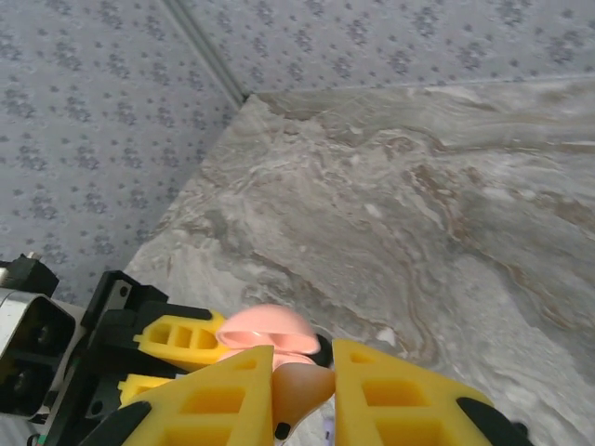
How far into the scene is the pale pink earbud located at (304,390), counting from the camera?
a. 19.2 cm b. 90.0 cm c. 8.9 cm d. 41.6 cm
c.
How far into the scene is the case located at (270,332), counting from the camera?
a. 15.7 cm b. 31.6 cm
a.
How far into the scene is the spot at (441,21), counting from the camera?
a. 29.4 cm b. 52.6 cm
b.
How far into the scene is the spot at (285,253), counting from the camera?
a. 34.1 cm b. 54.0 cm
b.
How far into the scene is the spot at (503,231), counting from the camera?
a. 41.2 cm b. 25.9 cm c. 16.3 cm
a.
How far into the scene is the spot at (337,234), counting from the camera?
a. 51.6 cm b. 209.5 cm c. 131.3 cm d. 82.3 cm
a.
